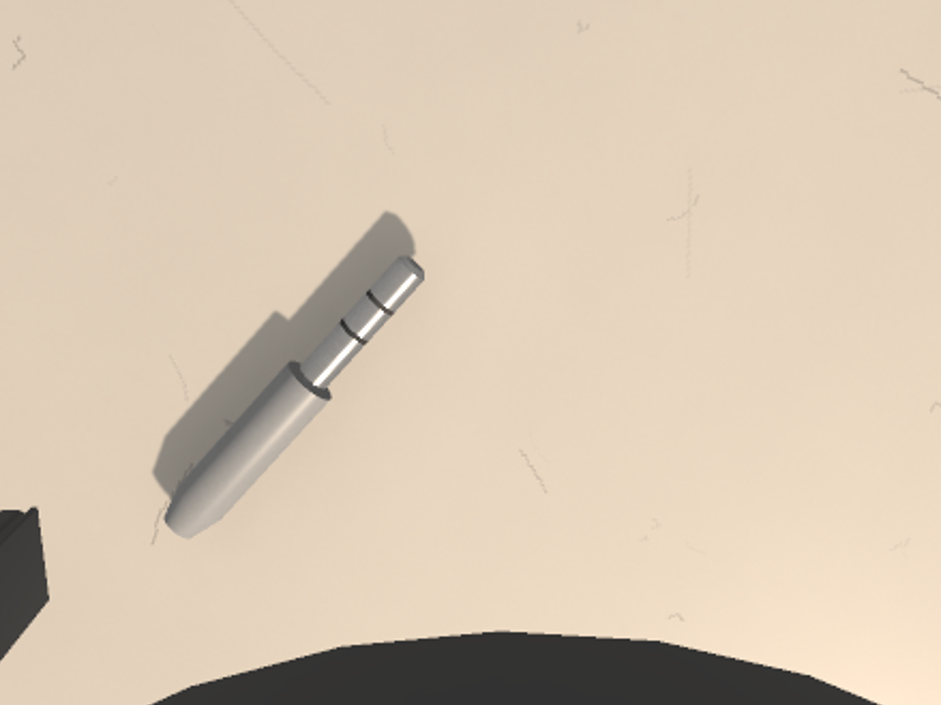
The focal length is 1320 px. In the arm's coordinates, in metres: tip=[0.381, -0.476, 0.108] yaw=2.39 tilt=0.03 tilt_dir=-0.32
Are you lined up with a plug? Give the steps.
Plug: at (284, 408)
Spot straight below the gripper: (513, 333)
Error right in the picture ≈ -0.043 m
Error up in the picture ≈ -0.011 m
Picture right, in the arm's axes = (cos(yaw), sin(yaw)) = (cos(2.39), sin(2.39)) = (-0.731, 0.683)
Picture up, in the arm's axes = (-sin(yaw), cos(yaw)) = (-0.683, -0.731)
Move = error right × picture right + error up × picture up = -0.043 × (-0.731, 0.683) + (-0.011) × (-0.683, -0.731) = (0.039, -0.021) m
New position = tip + move = (0.381, -0.476) + (0.039, -0.021) = (0.420, -0.497) m
Length of the move = √(0.039² + (-0.021)²) = 0.044 m
Lined up (within 0.02 m)? 0.044 ≥ 0.02, so no
